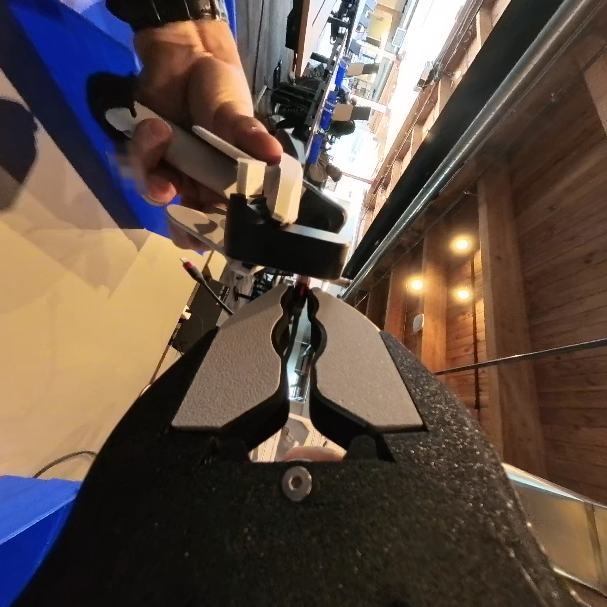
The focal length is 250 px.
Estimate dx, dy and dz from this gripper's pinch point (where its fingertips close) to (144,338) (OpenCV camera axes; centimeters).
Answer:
(-33.2, 8.2, 39.2)

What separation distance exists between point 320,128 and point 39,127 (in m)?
4.053

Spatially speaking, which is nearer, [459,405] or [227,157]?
[459,405]

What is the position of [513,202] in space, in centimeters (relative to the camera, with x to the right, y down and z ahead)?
(271.7, -130.2, 329.4)

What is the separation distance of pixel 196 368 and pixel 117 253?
406 mm

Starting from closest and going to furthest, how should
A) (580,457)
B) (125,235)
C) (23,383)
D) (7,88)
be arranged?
(7,88), (23,383), (125,235), (580,457)

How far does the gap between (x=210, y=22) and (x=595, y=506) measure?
6.534 feet

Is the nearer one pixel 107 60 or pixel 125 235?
pixel 107 60

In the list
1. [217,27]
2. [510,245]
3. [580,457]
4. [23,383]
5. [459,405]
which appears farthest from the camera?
[510,245]

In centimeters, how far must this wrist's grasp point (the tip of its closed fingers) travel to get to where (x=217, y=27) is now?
19.7

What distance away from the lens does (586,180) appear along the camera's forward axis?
247.0 centimetres

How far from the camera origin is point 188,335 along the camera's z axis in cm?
76.3

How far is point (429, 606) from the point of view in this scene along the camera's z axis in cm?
3.7

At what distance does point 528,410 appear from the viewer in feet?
7.384

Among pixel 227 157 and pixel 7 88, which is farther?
pixel 7 88

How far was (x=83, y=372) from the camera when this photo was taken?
1.266ft

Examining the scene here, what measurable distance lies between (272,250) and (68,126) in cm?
31.3

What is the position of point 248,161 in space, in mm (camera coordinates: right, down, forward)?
(-24, -63, 112)

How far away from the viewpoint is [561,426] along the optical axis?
81.51 inches

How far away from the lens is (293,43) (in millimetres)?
1440

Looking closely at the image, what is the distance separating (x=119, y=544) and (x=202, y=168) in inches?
7.56

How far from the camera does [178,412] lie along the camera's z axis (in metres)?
0.067

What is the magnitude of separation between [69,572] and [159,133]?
196 mm

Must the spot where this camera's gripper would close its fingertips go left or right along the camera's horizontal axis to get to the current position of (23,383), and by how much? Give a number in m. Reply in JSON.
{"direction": "left", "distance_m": 0.323}

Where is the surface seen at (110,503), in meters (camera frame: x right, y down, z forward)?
(-0.038, 0.039, 0.050)

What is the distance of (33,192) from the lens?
0.249 metres

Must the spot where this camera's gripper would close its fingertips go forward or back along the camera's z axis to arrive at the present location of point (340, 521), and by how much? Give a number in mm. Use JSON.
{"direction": "back", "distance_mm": 99}
